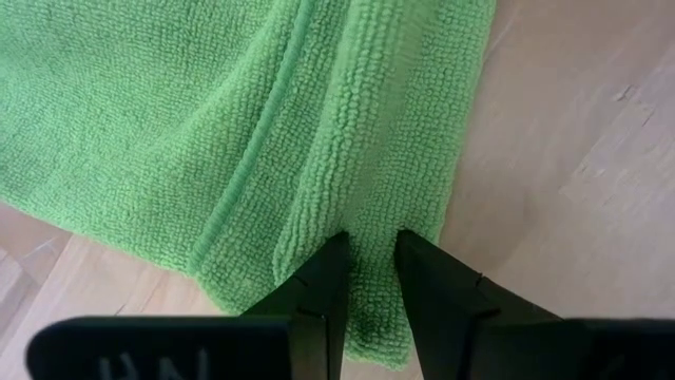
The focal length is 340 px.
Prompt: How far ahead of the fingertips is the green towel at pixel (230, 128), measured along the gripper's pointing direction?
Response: 19 mm

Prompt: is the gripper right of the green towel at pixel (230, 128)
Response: yes

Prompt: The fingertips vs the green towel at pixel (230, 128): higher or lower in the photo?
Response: lower

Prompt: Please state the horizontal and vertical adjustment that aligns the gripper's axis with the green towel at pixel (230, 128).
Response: left 47 mm and up 37 mm

